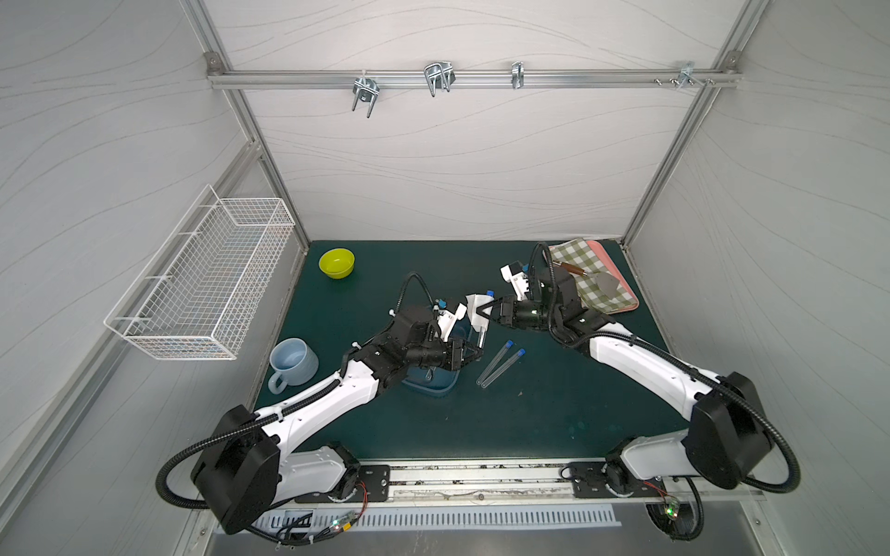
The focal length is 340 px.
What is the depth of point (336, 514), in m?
0.716
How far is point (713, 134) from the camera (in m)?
0.893
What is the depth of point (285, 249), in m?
0.776
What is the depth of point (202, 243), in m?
0.717
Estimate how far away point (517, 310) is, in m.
0.712
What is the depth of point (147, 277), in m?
0.620
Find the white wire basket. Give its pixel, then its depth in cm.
(202, 292), 70.0 cm
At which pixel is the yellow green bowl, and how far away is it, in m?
(338, 263), 1.140 m
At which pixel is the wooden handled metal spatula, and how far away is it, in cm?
(609, 282), 110.4 cm
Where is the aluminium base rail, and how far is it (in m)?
(441, 483), 0.765 m
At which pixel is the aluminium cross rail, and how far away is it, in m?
(215, 78), 0.785 m
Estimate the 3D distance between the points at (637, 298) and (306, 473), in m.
0.997
